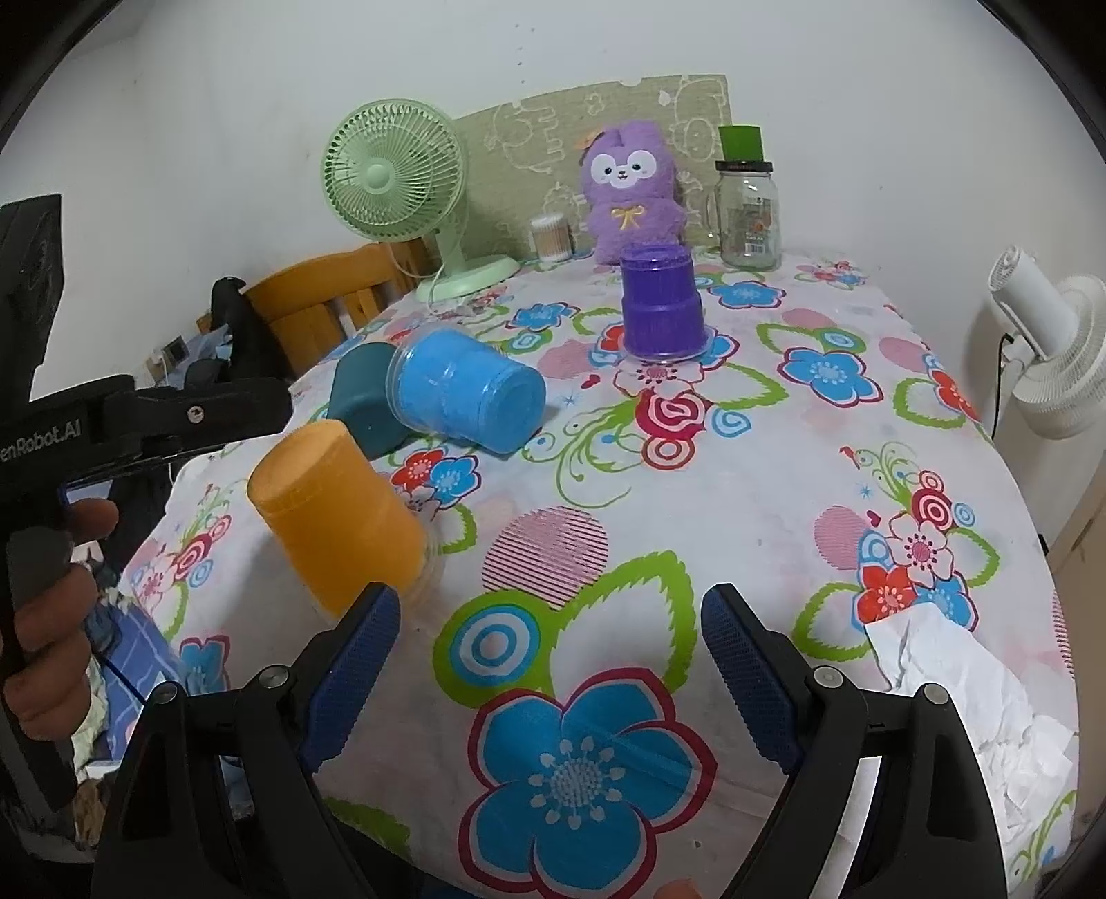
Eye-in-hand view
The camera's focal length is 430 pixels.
- A tray lid slides in from the camera's right side. Which is hidden first: the green lid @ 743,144 or the orange cup @ 339,523?
- the green lid
- Does nudging the green lid toward the right edge of the picture mean closing in on the orange cup @ 339,523 sideways?
- no
- Suppose the image is rotated so its right edge becomes the top edge. Would the blue cup @ 451,385 be below or above the purple cup @ 662,304?
- below
- To have a horizontal scan of the image reach the purple cup @ 662,304 before the blue cup @ 451,385, should it begin at the right or left edge?
- right
- Counting pixel rows from the top of the image, which of the orange cup @ 339,523 or the blue cup @ 451,385 has the lower row index?
- the blue cup
- If objects were handed over in order from the top of the image to the bottom, which of the blue cup @ 451,385 or the green lid would be handed over first?
- the green lid
